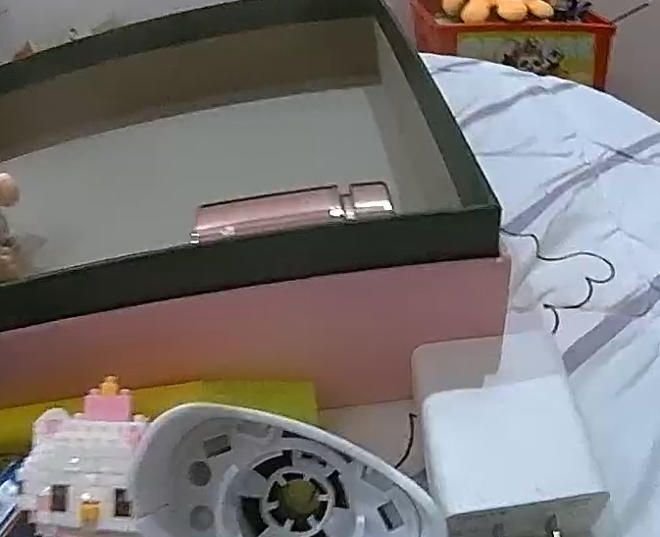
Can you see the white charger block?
yep

